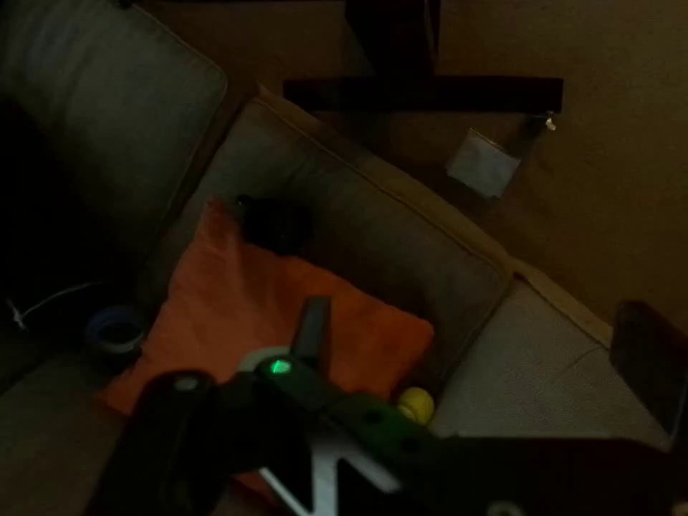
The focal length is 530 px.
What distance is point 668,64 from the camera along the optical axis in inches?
45.88

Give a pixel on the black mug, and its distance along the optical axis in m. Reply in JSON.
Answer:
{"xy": [274, 223], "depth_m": 0.856}

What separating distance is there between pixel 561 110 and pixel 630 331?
110.1cm

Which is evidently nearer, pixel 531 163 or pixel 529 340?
pixel 529 340

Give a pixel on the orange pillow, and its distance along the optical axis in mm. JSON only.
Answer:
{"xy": [216, 307], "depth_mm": 770}

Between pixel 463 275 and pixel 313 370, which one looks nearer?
pixel 313 370

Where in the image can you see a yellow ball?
(416, 405)

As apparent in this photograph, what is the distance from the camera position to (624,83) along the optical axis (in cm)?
118.7

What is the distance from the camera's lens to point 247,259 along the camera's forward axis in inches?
31.06

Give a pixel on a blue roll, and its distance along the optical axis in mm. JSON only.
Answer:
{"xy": [115, 330], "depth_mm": 884}

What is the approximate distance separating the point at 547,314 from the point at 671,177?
68.4 cm

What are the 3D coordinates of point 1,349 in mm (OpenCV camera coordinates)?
(-539, 144, 858)

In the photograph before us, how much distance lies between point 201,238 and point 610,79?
0.99 meters

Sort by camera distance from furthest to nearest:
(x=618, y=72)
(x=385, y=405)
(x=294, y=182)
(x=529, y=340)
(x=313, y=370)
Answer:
1. (x=618, y=72)
2. (x=294, y=182)
3. (x=529, y=340)
4. (x=313, y=370)
5. (x=385, y=405)

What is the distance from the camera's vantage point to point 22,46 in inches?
38.95

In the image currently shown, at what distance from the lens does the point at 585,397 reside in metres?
0.62

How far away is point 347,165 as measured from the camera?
2.949ft

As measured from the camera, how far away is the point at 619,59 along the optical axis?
3.894ft

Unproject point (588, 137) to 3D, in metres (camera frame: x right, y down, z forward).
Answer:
(0.575, -0.284, 1.210)

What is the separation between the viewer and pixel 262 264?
0.79m

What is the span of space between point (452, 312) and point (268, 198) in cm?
36.9
